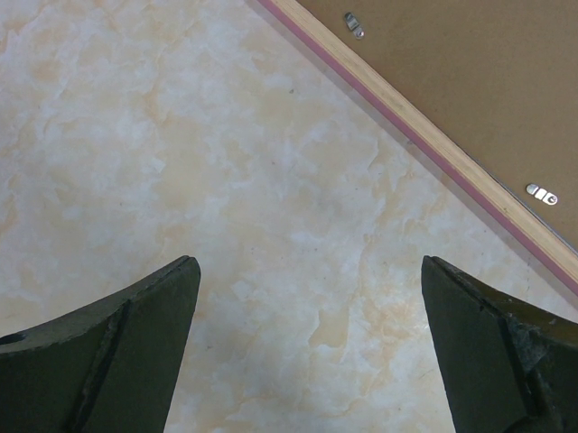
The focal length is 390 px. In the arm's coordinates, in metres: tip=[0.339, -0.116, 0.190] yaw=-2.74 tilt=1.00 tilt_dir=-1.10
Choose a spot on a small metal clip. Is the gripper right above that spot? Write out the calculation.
Small metal clip: pixel (535, 189)
Going straight down, the gripper lands at: (331, 265)
Offset right in the picture ≈ 0.163 m
Offset up in the picture ≈ 0.061 m
Picture right, in the arm's axes = (cos(yaw), sin(yaw)) = (cos(-2.74), sin(-2.74)) = (-0.920, -0.391)
Picture up, in the arm's axes = (-sin(yaw), cos(yaw)) = (0.391, -0.920)
Move = offset right * picture right + offset up * picture up = 0.163 * (-0.920, -0.391) + 0.061 * (0.391, -0.920) = (-0.126, -0.120) m
New position = tip + move = (0.339, -0.116) + (-0.126, -0.120) = (0.213, -0.236) m
Distance to move = sqrt((-0.126)^2 + (-0.120)^2) = 0.174 m
Lined up (within 0.02 m)? 0.174 >= 0.02, so no
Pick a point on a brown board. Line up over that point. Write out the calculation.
Brown board: pixel (545, 80)
Going straight down, the gripper lands at: (331, 265)
Offset right in the picture ≈ 0.177 m
Offset up in the picture ≈ 0.152 m
Picture right, in the arm's axes = (cos(yaw), sin(yaw)) = (cos(-2.74), sin(-2.74)) = (-0.920, -0.391)
Picture up, in the arm's axes = (-sin(yaw), cos(yaw)) = (0.391, -0.920)
Move = offset right * picture right + offset up * picture up = 0.177 * (-0.920, -0.391) + 0.152 * (0.391, -0.920) = (-0.103, -0.209) m
New position = tip + move = (0.339, -0.116) + (-0.103, -0.209) = (0.236, -0.325) m
Distance to move = sqrt((-0.103)^2 + (-0.209)^2) = 0.233 m
Lined up to begin with (within 0.02 m)? 0.233 >= 0.02, so no
